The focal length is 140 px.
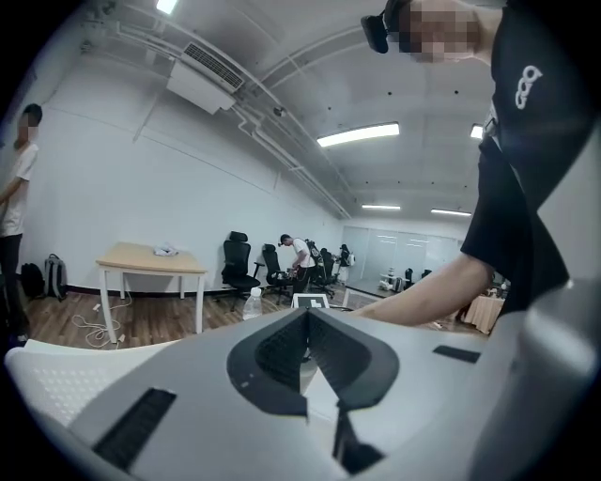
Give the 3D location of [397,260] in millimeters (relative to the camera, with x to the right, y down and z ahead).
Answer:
(3228, 723, 4322)

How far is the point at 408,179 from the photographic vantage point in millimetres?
3506

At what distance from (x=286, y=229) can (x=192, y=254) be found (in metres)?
2.169

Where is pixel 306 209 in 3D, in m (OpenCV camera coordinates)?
(0.091, -0.905, 4.117)

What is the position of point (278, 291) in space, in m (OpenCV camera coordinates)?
(-0.572, 1.191, 3.103)

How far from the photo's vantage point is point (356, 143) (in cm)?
278.0

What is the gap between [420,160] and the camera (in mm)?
2562

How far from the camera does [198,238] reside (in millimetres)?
1919

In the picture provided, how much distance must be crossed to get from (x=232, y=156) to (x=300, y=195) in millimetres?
2078

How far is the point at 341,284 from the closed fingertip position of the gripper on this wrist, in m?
5.117

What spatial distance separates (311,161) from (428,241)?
4.494m

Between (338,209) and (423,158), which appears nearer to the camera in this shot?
(423,158)

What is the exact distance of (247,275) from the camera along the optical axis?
7.829 feet

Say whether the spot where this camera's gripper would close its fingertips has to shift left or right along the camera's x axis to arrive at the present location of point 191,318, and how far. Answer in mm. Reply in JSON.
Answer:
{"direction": "left", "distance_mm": 1434}

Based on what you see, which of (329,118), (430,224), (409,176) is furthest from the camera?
(430,224)

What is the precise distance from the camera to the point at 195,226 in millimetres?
1865

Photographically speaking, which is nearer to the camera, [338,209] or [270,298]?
[270,298]

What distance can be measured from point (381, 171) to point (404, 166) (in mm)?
665

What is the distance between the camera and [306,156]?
3397 mm

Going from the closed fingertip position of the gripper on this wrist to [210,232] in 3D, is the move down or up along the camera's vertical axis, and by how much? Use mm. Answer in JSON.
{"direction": "up", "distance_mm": 170}

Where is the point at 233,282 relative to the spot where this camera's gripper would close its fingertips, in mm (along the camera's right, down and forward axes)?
(-1055, 585, 1836)

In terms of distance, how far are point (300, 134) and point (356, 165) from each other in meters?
1.849

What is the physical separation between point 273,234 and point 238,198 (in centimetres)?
114.2

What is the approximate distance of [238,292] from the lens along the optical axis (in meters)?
2.285

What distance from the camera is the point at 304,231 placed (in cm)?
416.9

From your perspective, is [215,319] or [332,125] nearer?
[215,319]

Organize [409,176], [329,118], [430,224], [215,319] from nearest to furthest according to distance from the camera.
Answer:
[215,319], [329,118], [409,176], [430,224]
